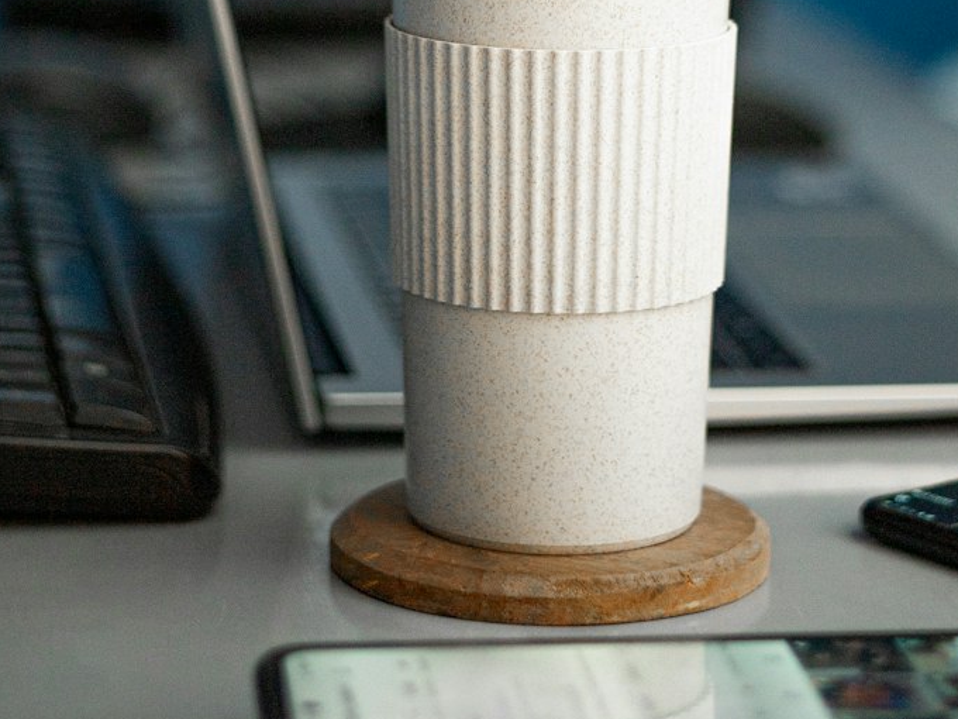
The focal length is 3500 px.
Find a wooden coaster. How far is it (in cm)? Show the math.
Position in the image: (550, 580)
Opposite edges: (330, 558), (764, 571)
Span in pixels = √((764 - 330)² + (571 - 558)²) = 434 px
Actual span ≈ 9.3 cm
Depth = focal length × actual span / span in pixels = 3500 × 9.3 / 434 = 75.0 cm
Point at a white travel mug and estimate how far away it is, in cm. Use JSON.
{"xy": [558, 169], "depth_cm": 73.1}
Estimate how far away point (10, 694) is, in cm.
71.5
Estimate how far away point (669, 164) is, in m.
0.737
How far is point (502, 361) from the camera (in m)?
0.741
